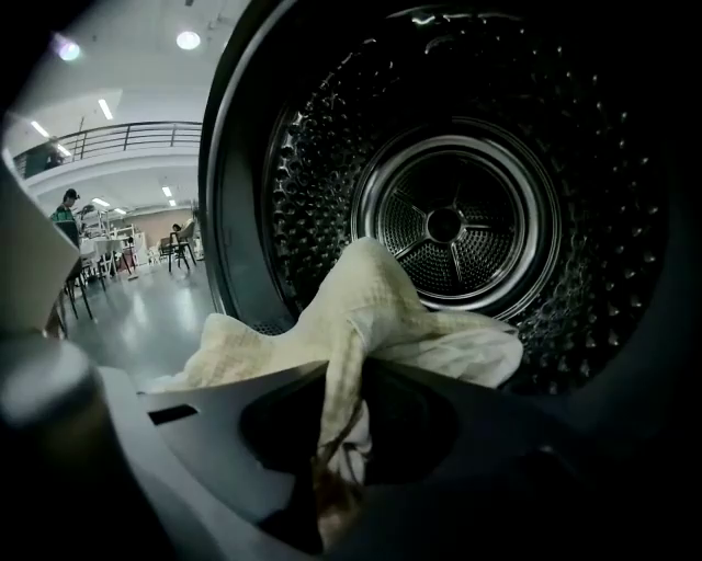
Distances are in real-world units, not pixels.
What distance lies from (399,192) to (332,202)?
0.211 metres

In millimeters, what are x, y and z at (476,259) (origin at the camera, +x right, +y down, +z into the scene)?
(337, -50, 378)

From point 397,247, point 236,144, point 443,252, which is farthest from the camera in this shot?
point 397,247

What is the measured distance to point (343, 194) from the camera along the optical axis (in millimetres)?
483

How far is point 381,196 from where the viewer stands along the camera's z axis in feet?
1.655

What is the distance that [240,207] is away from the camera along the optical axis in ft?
0.639

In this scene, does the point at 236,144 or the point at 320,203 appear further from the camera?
the point at 320,203

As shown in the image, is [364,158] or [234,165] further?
[364,158]

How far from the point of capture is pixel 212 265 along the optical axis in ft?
0.606

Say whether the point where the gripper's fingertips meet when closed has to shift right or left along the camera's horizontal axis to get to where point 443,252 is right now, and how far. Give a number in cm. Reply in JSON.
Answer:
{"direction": "right", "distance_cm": 27.2}

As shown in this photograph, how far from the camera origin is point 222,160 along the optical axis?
0.141m

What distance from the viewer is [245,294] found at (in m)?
0.208

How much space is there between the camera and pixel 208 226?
17.1cm

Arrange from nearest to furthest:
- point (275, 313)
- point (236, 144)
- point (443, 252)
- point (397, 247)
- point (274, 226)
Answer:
point (236, 144) < point (275, 313) < point (274, 226) < point (443, 252) < point (397, 247)

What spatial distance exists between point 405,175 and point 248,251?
47.5cm

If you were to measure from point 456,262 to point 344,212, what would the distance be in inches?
14.64

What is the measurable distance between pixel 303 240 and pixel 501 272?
0.524 m

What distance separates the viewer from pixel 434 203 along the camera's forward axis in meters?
0.413

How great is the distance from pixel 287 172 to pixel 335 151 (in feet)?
0.482

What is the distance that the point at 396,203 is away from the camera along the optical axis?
1.599ft

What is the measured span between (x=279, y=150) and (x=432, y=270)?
1.594ft

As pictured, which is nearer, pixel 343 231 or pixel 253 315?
pixel 253 315

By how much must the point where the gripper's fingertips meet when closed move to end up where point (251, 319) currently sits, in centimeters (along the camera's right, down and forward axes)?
(-12.8, 0.4, 9.6)

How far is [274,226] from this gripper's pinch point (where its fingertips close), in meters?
0.331

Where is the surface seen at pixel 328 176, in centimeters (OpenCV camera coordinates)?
(-6.0, -27.8, 41.1)

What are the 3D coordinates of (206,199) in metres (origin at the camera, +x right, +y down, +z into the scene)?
(-0.182, -0.099, 0.159)
